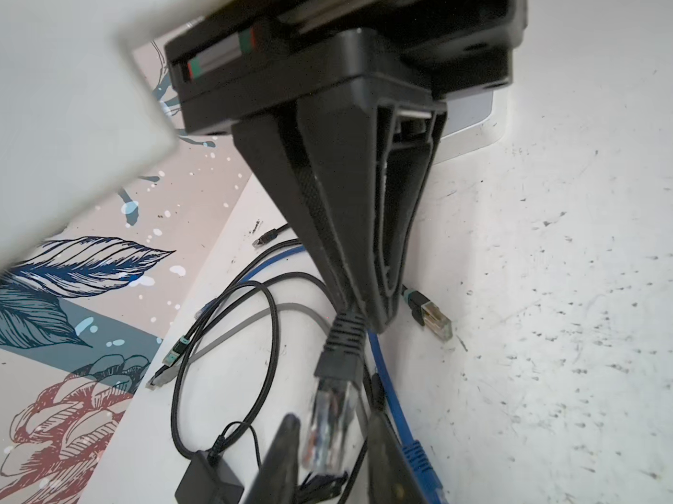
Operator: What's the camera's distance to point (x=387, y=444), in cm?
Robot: Approx. 8.0cm
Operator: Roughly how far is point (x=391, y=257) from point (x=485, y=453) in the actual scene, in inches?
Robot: Approx. 4.4in
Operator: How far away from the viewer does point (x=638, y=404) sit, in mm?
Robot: Approx. 137mm
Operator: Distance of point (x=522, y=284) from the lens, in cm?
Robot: Approx. 19.3cm
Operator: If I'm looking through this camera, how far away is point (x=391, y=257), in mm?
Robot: Approx. 122mm
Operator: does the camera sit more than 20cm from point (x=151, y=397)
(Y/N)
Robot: Y
